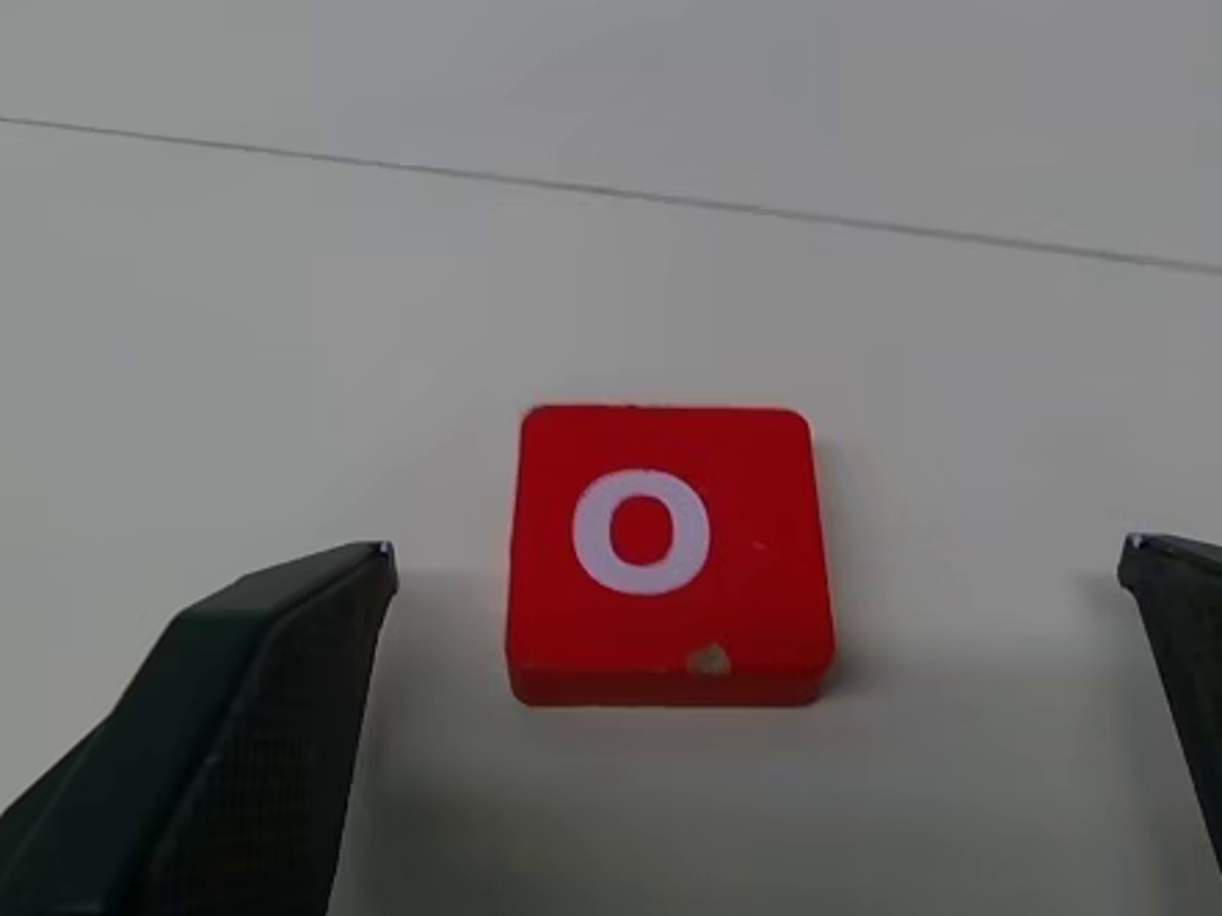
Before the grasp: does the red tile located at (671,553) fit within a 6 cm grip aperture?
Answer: Yes.
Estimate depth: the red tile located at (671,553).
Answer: Its depth is about 0.108 m.
